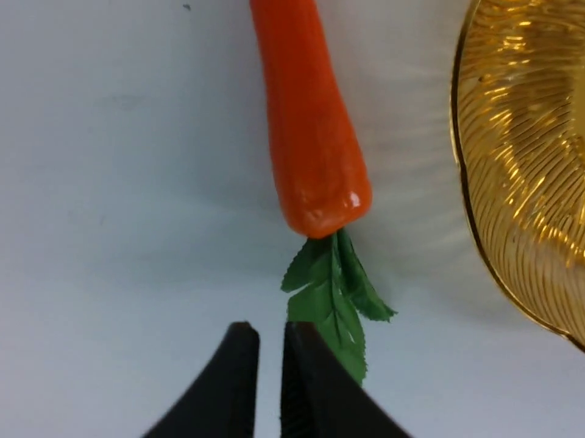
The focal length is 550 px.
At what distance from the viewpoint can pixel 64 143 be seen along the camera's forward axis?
0.249 m

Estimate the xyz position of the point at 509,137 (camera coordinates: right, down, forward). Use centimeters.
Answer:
(9.9, -3.7, 25.9)

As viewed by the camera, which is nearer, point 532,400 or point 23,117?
point 23,117

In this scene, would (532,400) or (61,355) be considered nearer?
(61,355)

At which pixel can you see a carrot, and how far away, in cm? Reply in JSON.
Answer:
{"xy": [310, 121], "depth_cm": 22.4}

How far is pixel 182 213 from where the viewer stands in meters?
0.262

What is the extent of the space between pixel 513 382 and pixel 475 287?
0.197 ft

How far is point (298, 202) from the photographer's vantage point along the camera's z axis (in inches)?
8.87

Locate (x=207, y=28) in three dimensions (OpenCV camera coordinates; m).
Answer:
(-0.038, -0.086, 0.246)

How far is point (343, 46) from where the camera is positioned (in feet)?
0.835

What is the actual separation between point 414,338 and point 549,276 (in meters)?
0.071

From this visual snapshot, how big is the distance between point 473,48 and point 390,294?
0.121 meters

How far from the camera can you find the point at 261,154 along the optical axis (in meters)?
0.260

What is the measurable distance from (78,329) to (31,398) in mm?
45

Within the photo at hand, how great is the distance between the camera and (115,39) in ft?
0.797

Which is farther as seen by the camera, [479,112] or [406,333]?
[406,333]

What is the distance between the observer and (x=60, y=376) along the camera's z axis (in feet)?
0.894

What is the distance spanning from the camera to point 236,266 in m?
0.270
